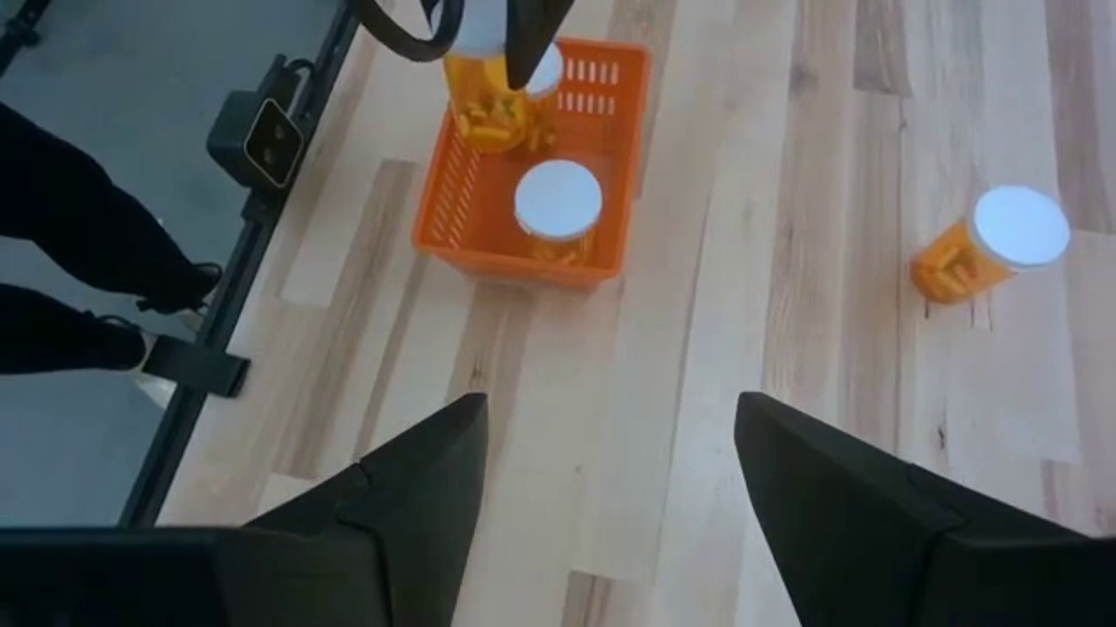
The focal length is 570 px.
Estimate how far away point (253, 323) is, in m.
0.347
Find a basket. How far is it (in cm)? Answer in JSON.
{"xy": [471, 234], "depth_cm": 36.1}
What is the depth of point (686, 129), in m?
0.384
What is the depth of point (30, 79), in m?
1.170
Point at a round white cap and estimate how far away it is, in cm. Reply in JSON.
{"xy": [1020, 225], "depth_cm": 28.2}
